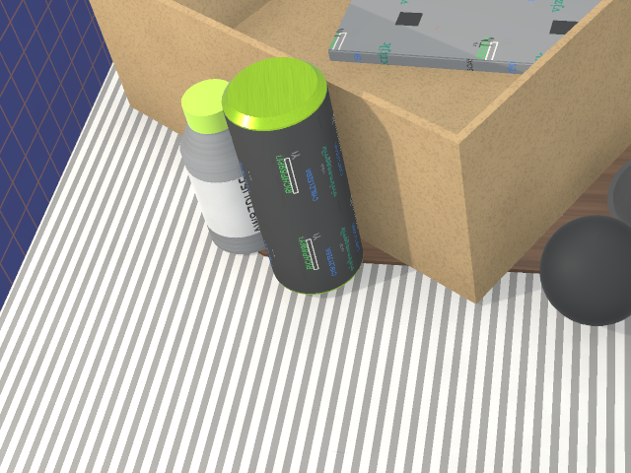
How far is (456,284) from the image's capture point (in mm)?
605

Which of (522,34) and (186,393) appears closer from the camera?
(186,393)

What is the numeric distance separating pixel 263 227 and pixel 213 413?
0.336ft

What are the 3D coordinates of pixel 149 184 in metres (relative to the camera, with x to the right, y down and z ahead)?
(-0.107, -0.033, 0.718)

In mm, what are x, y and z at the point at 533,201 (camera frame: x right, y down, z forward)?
(118, -19, 602)

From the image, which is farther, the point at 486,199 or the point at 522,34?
the point at 522,34

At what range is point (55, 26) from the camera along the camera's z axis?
1253 millimetres

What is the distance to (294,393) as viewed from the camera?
0.590m

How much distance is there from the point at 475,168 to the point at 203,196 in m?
0.168

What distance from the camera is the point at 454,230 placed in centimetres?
57.1

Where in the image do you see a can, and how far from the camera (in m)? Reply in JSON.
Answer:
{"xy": [295, 172], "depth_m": 0.554}

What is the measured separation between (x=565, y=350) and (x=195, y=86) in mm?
243

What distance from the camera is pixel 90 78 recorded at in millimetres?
1340

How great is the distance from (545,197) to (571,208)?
35mm

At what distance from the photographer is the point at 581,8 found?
738 millimetres

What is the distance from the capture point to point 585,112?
60.1 centimetres

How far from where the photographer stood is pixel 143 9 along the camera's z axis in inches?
25.96
